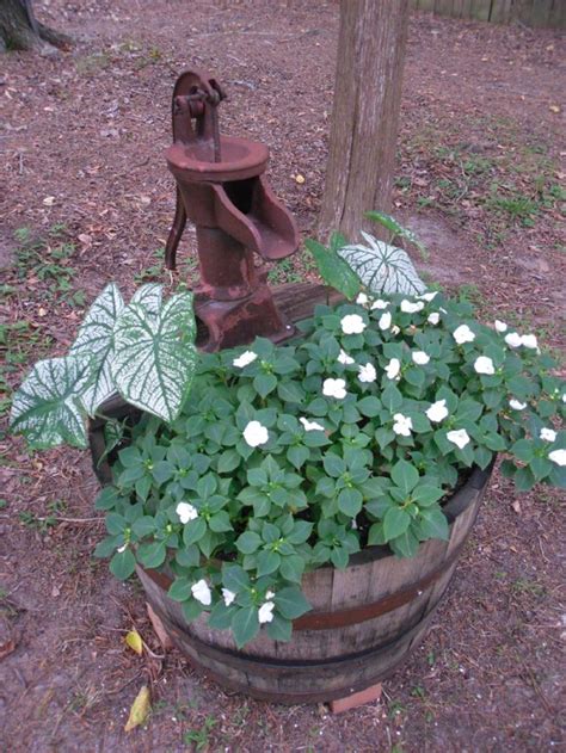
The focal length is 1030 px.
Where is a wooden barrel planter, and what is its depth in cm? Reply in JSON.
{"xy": [340, 599], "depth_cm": 148.9}
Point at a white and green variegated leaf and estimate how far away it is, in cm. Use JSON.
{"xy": [155, 356], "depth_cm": 141.5}
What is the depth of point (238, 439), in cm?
147.2
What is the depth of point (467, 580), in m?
1.985
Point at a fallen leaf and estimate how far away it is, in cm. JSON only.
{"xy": [139, 709], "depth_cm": 173.2}
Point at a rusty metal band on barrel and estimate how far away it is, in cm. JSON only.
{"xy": [350, 611], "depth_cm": 151.1}
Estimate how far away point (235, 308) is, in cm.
165.5
